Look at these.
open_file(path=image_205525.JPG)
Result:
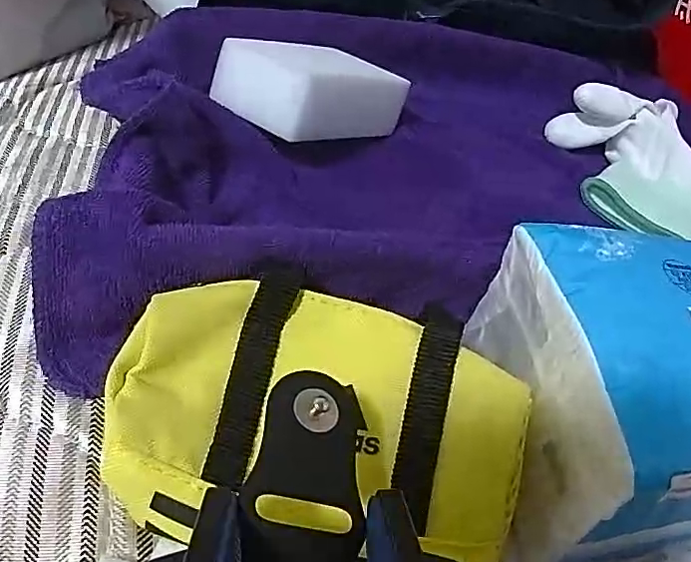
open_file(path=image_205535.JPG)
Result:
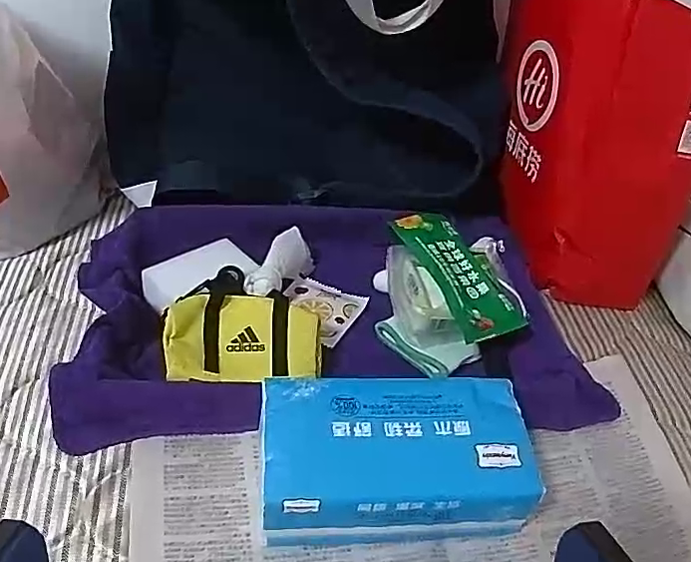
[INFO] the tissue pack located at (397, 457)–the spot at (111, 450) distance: 0.188 meters.
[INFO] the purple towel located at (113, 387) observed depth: 0.357 meters.
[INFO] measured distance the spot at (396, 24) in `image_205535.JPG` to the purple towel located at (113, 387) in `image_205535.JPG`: 0.343 meters.
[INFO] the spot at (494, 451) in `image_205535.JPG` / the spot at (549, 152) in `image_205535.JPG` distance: 0.283 meters.
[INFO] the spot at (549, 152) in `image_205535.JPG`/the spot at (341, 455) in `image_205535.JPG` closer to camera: The spot at (341, 455) in `image_205535.JPG`.
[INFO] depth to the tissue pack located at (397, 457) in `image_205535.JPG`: 0.315 meters.
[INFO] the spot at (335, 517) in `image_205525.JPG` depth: 0.117 meters.
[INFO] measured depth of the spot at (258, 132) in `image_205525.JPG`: 0.244 meters.
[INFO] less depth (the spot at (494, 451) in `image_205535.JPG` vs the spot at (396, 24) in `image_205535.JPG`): The spot at (494, 451) in `image_205535.JPG`.
